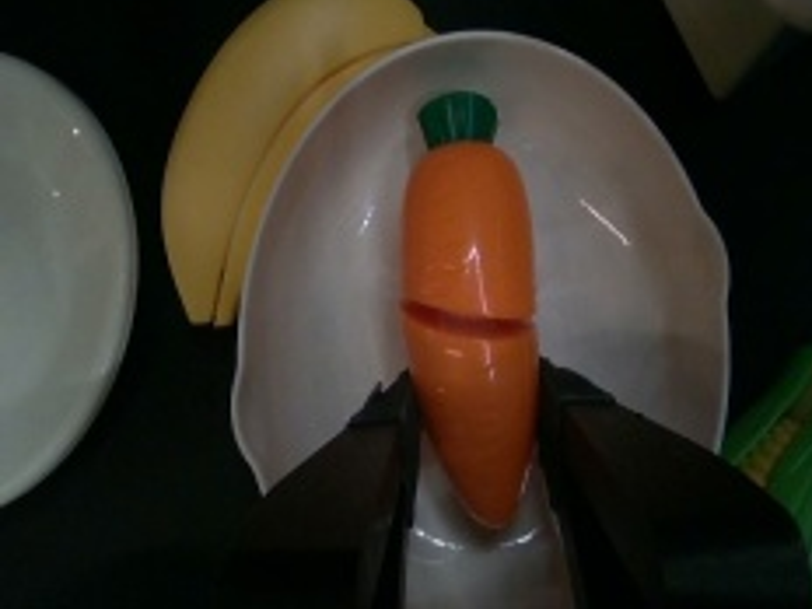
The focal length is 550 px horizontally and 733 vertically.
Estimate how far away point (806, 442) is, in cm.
12.7
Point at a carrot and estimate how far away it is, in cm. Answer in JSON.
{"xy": [467, 299], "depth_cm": 12.6}
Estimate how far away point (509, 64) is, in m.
0.146
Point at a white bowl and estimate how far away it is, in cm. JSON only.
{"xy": [645, 264], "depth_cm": 14.9}
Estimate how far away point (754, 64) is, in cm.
15.0
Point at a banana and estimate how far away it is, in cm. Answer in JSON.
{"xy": [253, 110], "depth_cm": 14.3}
